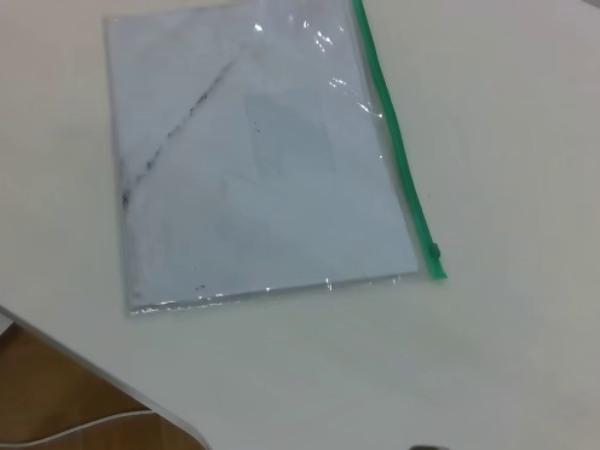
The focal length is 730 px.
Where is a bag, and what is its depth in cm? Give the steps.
Location: (251, 157)
Edges: (115, 166), (398, 132)
Span in the image = sqrt((398 - 115)^2 + (166 - 132)^2) = 285 px
Actual span ≈ 23.6 cm
Depth = focal length * actual span / span in the image = 730 * 23.6 / 285 = 60.4 cm
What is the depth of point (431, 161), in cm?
61.1
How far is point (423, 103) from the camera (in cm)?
64.4
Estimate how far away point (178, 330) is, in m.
0.519
